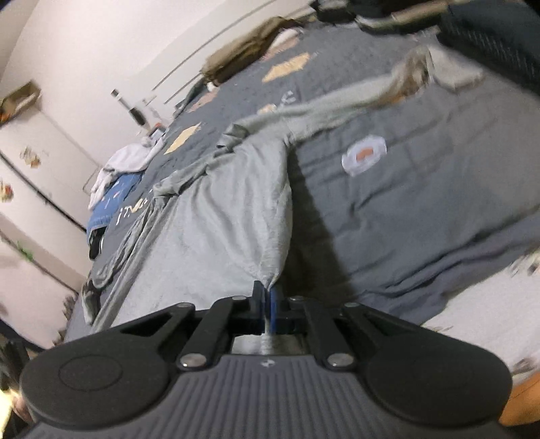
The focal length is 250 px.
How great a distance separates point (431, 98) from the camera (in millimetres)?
278

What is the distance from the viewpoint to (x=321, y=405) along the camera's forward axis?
0.041 metres

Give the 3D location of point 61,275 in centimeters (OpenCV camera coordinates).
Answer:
(-185.0, 44.0, 166.4)

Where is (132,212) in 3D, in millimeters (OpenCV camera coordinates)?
(-482, -51, 807)

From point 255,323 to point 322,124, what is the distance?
376 mm

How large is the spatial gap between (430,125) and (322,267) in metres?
0.230

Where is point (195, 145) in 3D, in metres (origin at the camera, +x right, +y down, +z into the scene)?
(-0.243, -0.276, 0.797)

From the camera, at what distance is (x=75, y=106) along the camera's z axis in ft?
5.648

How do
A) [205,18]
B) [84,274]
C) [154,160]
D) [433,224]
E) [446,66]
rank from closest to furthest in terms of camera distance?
[433,224] < [446,66] < [154,160] < [205,18] < [84,274]

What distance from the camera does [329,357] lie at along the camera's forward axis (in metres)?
0.058

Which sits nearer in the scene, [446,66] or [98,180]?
[446,66]

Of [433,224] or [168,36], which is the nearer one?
[433,224]

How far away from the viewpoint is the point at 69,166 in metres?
1.879

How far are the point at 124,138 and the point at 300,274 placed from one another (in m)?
2.471

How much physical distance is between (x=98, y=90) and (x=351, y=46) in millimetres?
2206

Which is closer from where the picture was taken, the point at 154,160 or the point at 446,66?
the point at 446,66

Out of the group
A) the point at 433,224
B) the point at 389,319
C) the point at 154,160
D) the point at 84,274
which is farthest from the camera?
the point at 84,274

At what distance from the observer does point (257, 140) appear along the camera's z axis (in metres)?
0.485

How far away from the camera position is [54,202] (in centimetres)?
162.3

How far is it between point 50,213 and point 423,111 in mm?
2472

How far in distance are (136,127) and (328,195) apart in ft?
7.570

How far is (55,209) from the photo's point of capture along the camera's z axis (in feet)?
5.365

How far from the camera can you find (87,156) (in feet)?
6.952
